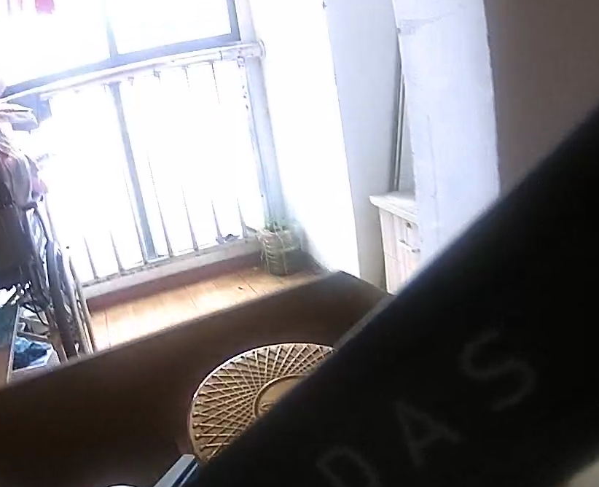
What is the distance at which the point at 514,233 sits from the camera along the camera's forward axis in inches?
2.16

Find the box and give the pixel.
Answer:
(87, 423)

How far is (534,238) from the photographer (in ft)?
0.18

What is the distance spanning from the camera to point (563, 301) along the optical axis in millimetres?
54

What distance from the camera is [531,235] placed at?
0.06 metres

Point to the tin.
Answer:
[256, 394]
